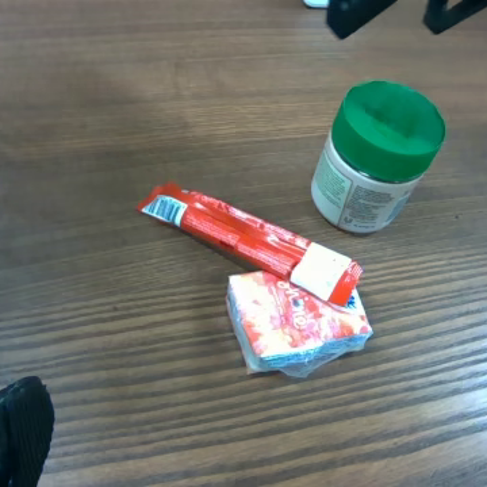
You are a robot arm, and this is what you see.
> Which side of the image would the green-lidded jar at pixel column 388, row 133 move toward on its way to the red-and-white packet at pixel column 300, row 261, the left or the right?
left
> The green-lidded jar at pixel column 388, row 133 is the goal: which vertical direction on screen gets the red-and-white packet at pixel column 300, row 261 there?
up
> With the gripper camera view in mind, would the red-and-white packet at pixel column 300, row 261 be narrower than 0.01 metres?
no
